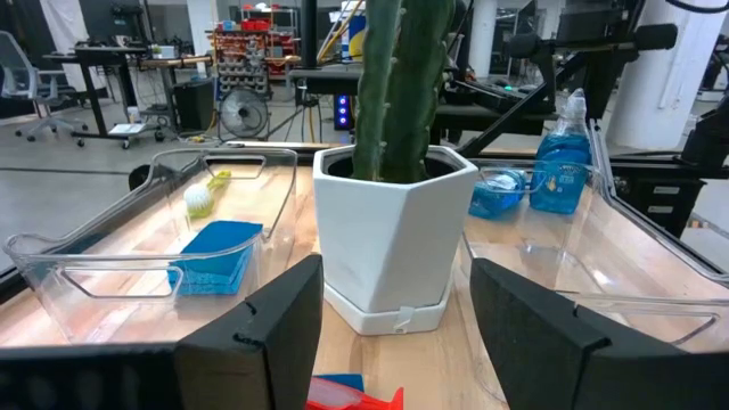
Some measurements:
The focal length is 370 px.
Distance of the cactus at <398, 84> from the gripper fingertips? About 18.3 cm.
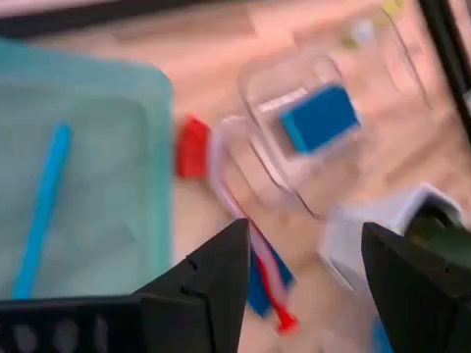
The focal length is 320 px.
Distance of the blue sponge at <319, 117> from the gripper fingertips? About 38.0 cm.
